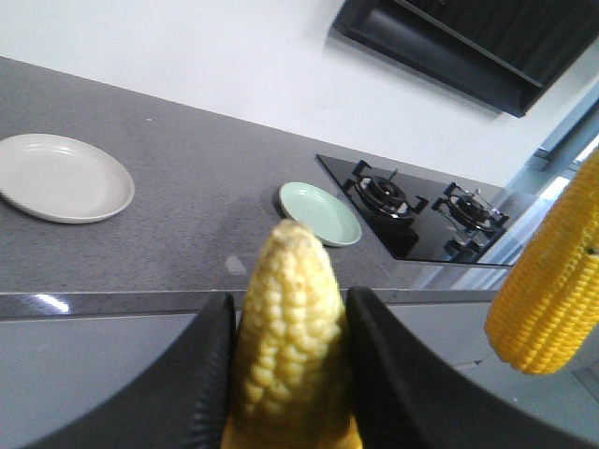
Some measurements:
Give me the direct distance from the point at (152,29) to the black gas hob seen at (421,211).
0.83 m

Find which of the point at (361,111) and the point at (89,257) lies farther from the camera.
the point at (361,111)

What depth does the camera see the point at (284,21) at?
1.09 m

Can you tell if the black gas hob seen at (421,211) is closer to the camera than the point at (136,265)?
no

Between the point at (249,378) and the point at (284,21), how far is it?
1.12 m

Say whether the point at (152,29) is located less than 0.4 m from the camera that shot this.
no

Estimate the camera's range to the point at (249,378).
0.08 m

